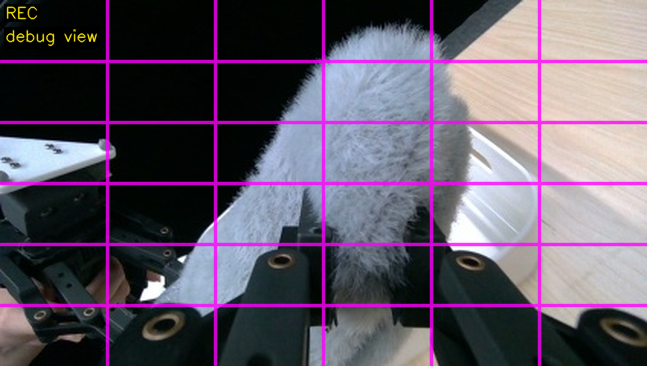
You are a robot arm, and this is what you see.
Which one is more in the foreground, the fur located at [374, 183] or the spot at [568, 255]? The fur located at [374, 183] is nearer.
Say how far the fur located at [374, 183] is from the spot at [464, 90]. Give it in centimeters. 35.1 centimeters
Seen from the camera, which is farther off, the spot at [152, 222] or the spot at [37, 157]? The spot at [152, 222] is further.
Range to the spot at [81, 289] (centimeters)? 19.5 centimeters from the camera.
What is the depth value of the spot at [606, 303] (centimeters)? Close to 22.0 centimeters.
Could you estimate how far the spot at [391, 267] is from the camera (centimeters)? It's 7.7 centimeters away.
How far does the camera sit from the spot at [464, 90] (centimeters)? 38.0 centimeters from the camera.
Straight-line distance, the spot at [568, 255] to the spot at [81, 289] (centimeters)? About 32.9 centimeters.
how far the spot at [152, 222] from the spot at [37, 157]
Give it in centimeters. 8.0 centimeters
